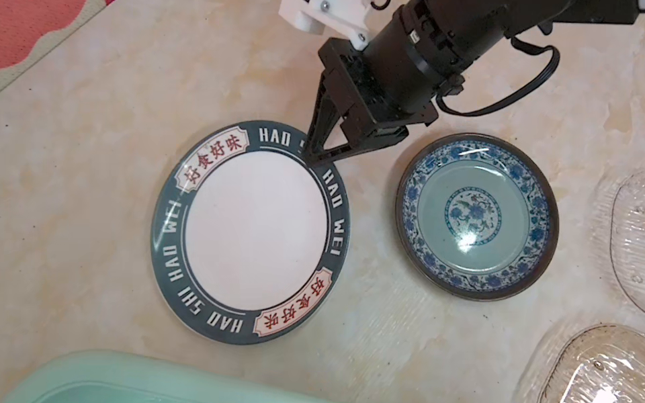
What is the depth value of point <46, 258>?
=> 0.416 m
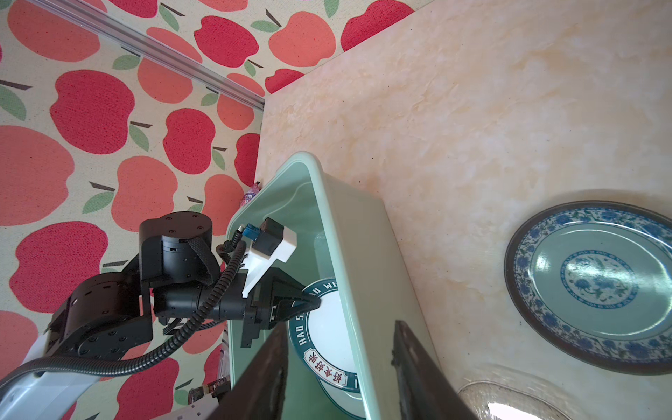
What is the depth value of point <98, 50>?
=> 0.565 m
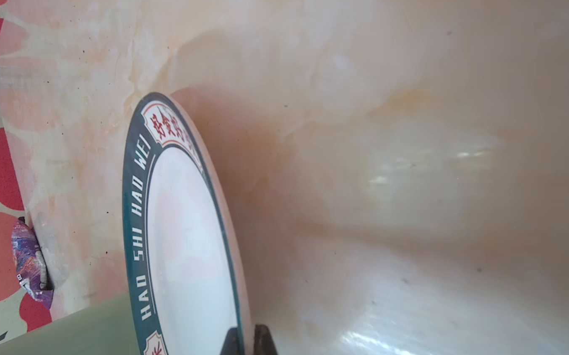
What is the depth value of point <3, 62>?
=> 0.414 m
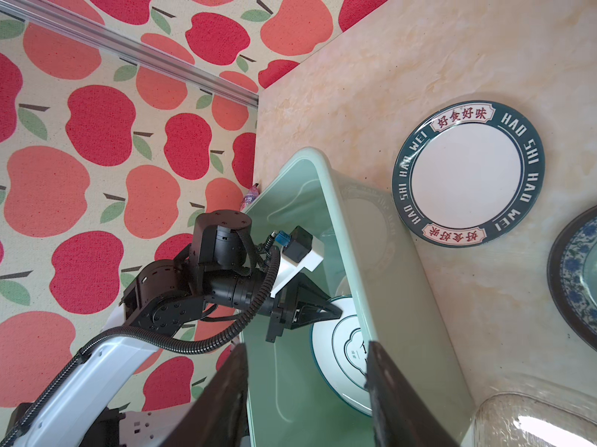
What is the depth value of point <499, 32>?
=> 0.311 m
